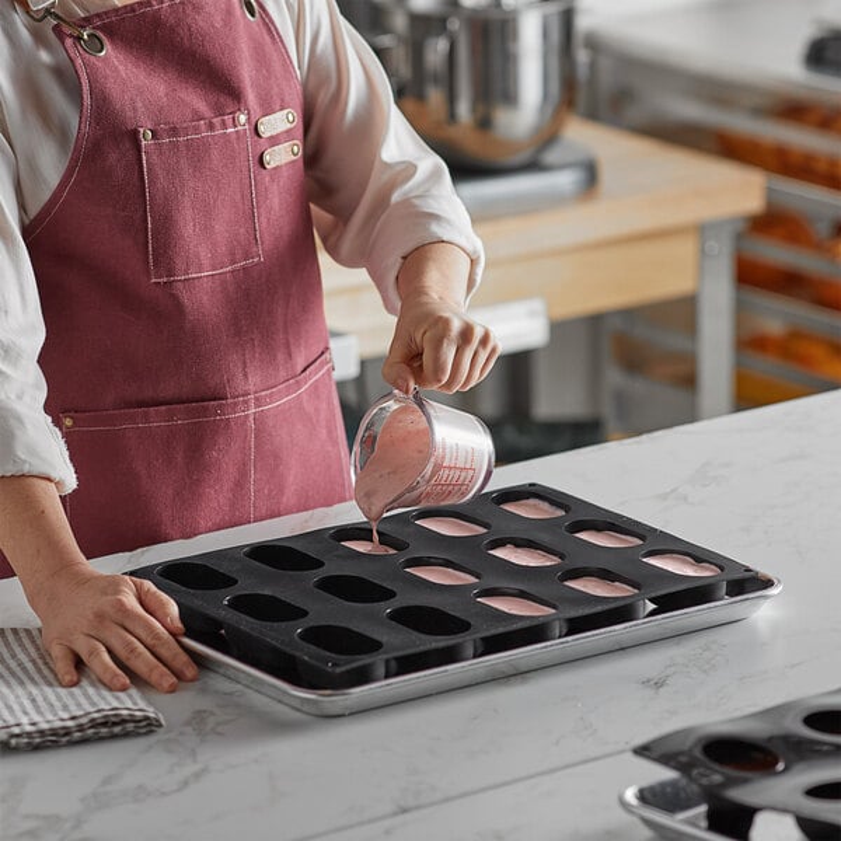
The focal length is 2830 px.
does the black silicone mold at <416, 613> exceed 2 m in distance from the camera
Yes.
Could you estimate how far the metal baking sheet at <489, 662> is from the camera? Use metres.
2.34 m.
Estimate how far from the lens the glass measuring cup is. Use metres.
2.53 m.
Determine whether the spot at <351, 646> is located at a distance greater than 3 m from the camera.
No.
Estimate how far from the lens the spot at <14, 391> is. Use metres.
2.56 m.
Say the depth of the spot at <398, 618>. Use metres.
2.41 m.
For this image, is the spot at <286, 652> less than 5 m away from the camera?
Yes.
